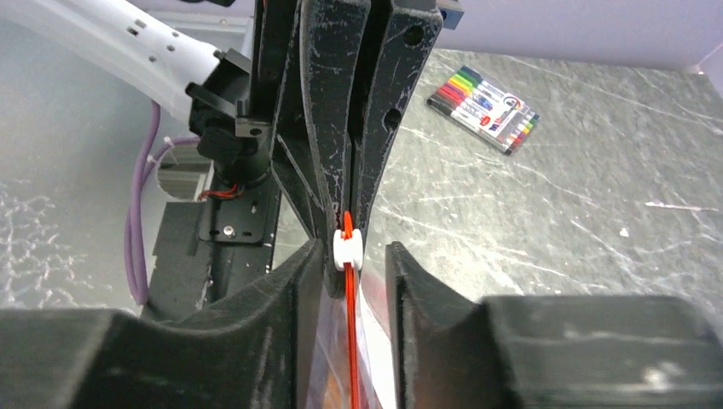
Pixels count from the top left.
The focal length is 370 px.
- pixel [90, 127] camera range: 46.3 centimetres.
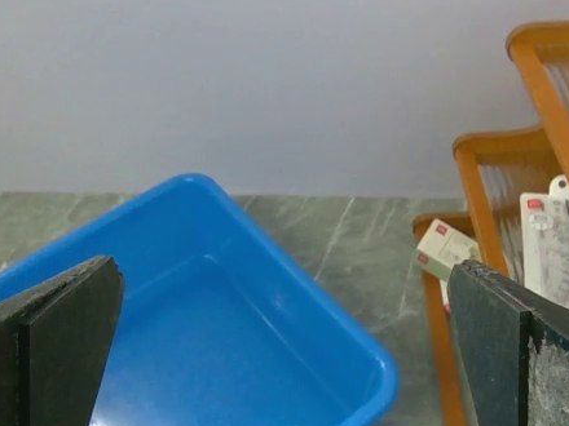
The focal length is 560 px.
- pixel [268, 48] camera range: 67.4 centimetres.
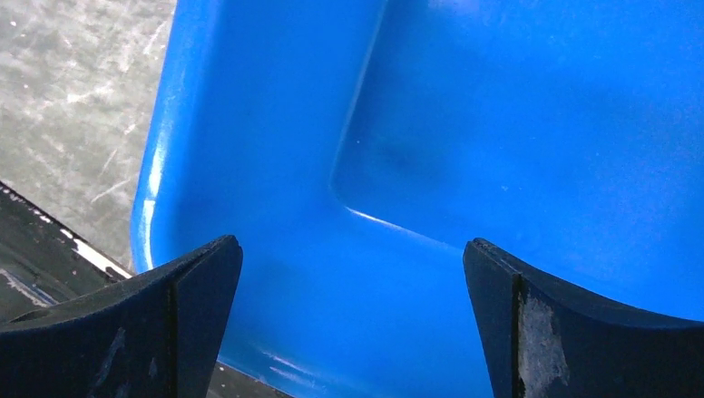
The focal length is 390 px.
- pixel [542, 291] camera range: 8.7 centimetres.
